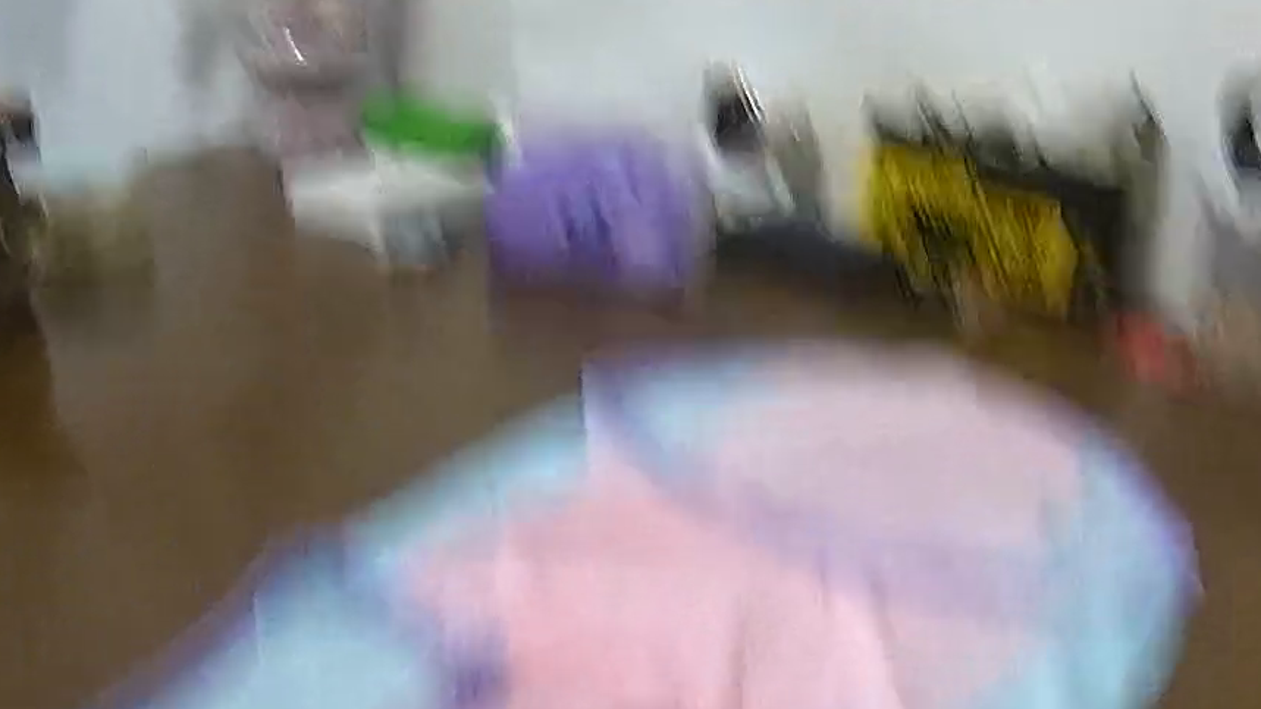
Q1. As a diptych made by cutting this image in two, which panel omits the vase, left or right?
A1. right

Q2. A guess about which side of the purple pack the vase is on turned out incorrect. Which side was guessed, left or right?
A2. right

